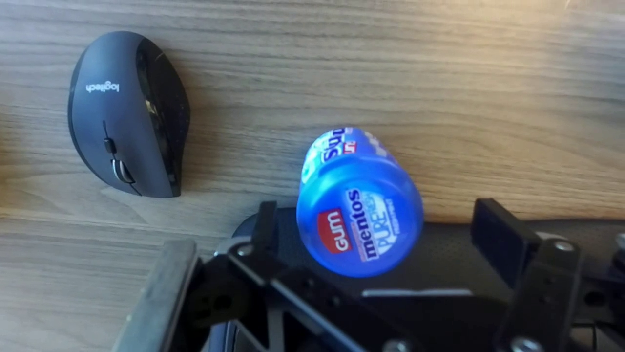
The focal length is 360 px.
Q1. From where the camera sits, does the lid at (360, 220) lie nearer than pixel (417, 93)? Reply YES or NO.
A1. YES

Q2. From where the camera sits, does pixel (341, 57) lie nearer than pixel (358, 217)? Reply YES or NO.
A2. NO

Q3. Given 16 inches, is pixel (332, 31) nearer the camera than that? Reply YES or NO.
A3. YES

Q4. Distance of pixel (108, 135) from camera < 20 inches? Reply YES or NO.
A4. YES

